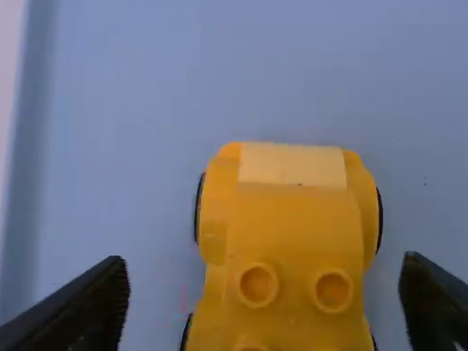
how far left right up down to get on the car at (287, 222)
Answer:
Right: 6 millimetres and up: 17 millimetres
